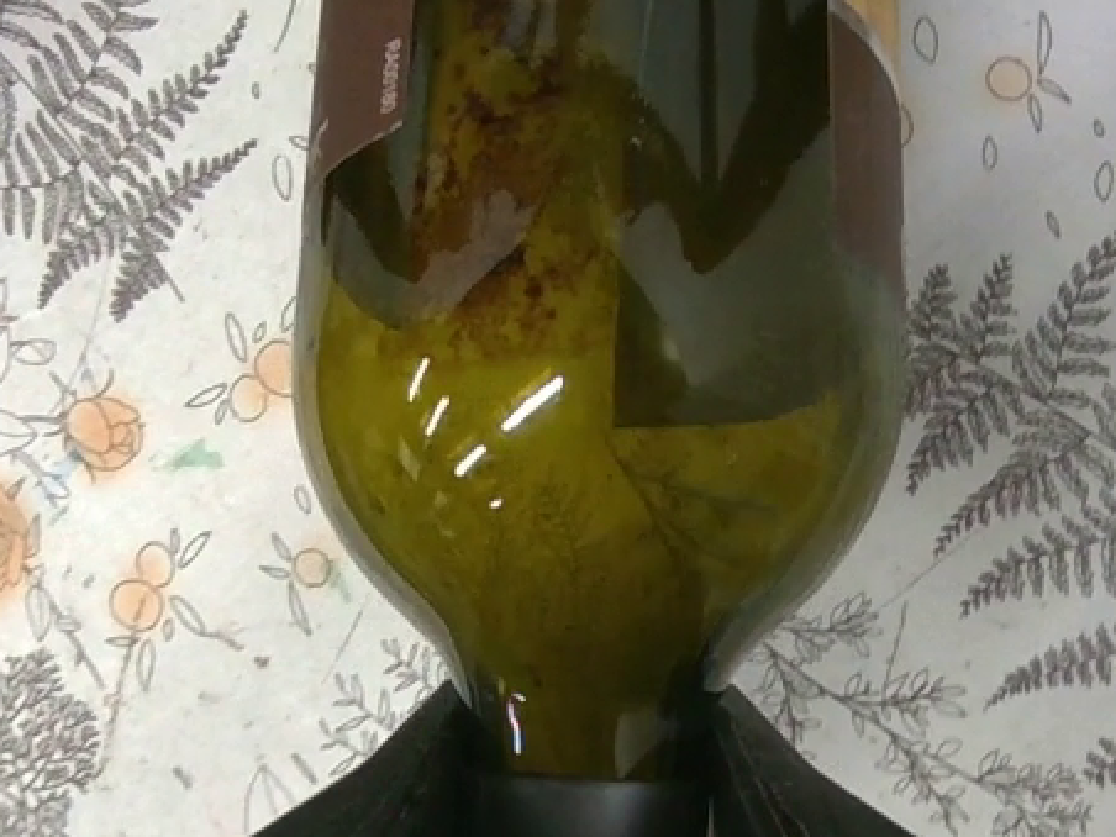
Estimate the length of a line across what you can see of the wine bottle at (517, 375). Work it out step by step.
Actual span ≈ 6.5 cm
Edge pixels: (299, 375), (899, 375)
Apparent span = 899 − 299 = 600 px
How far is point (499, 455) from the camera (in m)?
0.10
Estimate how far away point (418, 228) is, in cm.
10.5
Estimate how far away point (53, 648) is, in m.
0.24
